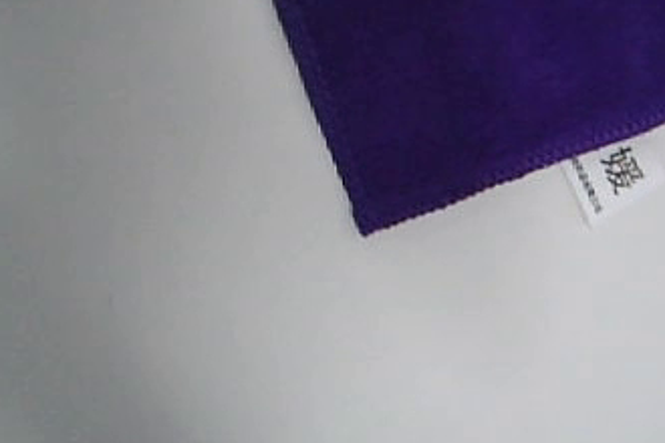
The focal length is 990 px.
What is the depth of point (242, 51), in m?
0.22
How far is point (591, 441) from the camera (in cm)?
27.8
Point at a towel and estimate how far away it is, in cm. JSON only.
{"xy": [488, 31], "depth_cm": 23.8}
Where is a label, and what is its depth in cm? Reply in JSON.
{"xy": [617, 176], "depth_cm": 26.1}
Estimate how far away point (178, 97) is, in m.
0.22
